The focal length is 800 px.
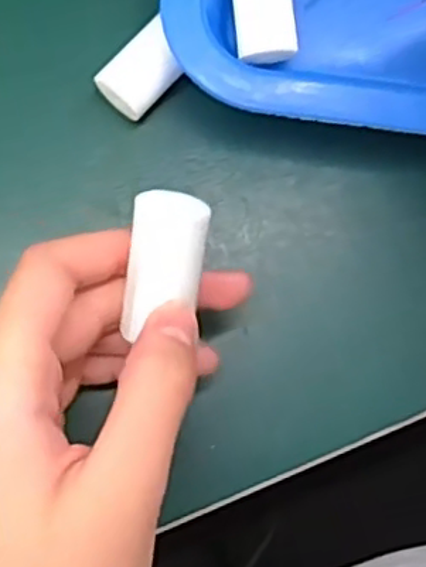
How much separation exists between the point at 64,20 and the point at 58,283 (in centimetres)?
12.7

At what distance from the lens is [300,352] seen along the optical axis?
281 millimetres

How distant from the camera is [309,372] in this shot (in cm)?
28.0

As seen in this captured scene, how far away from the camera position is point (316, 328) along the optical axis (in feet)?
0.930

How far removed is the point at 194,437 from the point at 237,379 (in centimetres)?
2.4

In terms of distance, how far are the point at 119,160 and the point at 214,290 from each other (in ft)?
0.235

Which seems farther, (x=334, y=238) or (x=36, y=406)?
(x=334, y=238)

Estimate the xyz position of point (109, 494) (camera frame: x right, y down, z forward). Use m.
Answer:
(-0.024, 0.049, 0.187)

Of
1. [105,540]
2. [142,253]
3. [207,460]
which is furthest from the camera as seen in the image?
[207,460]

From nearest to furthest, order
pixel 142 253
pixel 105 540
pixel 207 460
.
pixel 105 540
pixel 142 253
pixel 207 460

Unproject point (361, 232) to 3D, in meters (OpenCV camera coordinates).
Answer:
(0.052, -0.018, 0.289)

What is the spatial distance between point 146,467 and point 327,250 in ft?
0.408

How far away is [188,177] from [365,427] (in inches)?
4.08

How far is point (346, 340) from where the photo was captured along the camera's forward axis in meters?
0.285

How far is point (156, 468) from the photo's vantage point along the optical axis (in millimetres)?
192

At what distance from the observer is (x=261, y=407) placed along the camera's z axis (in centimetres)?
27.4

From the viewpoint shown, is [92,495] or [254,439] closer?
[92,495]

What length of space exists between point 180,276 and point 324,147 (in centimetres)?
10.2

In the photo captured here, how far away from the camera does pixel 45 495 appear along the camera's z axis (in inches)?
7.39

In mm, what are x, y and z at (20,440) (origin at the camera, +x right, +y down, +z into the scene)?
(-46, 37, 188)

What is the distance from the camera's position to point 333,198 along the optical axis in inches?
11.35

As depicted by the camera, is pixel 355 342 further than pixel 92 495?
Yes

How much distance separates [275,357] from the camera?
0.913ft
